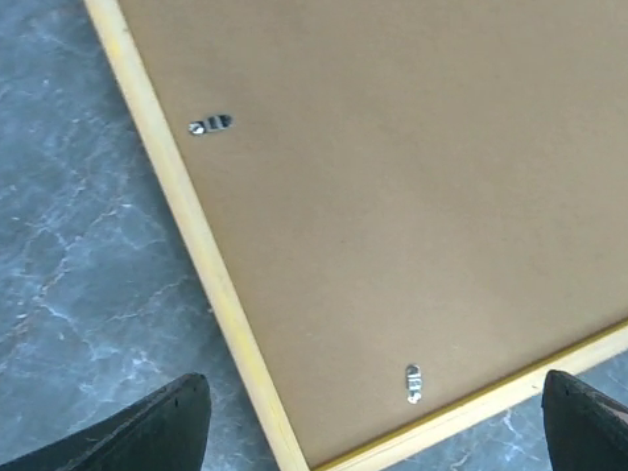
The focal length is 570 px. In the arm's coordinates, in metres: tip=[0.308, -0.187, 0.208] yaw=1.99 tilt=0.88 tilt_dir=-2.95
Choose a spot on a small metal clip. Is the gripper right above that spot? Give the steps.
Small metal clip: pixel (413, 380)
Spot straight below the gripper: (293, 335)
Error right in the picture ≈ 0.074 m
Error up in the picture ≈ -0.031 m
Picture right, in the arm's axes = (cos(yaw), sin(yaw)) = (cos(1.99), sin(1.99)) = (-0.407, 0.913)
Picture up, in the arm's axes = (-sin(yaw), cos(yaw)) = (-0.913, -0.407)
Move = error right * picture right + error up * picture up = 0.074 * (-0.407, 0.913) + (-0.031) * (-0.913, -0.407) = (-0.002, 0.080) m
New position = tip + move = (0.308, -0.187) + (-0.002, 0.080) = (0.306, -0.107) m
Length of the move = sqrt((-0.002)^2 + 0.080^2) = 0.080 m
Lined up (within 0.02 m)? 0.080 >= 0.02, so no
